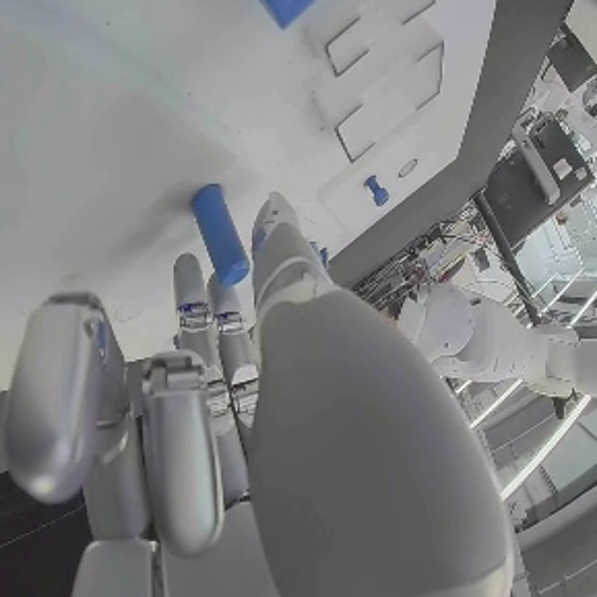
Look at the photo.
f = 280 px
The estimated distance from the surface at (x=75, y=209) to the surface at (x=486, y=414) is 5.338 meters.
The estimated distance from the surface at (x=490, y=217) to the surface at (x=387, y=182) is 0.531 meters.
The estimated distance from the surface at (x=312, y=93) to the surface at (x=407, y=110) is 0.061 meters.
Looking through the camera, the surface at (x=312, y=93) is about 0.124 meters away.
